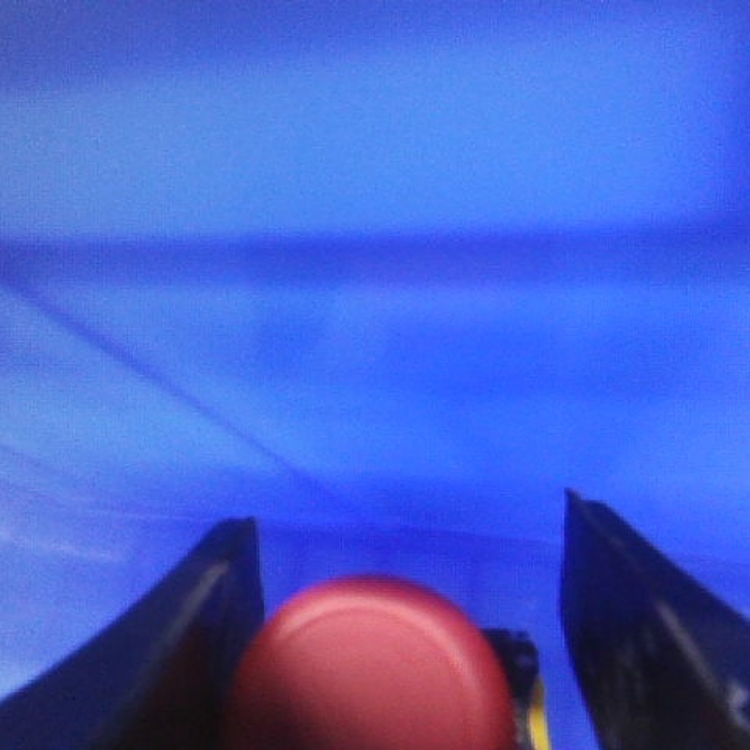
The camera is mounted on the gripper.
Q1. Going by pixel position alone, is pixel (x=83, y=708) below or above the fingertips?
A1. Below.

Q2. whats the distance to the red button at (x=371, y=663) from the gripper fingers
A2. 2.1 centimeters.

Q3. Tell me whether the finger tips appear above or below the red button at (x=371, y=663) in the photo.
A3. Above.

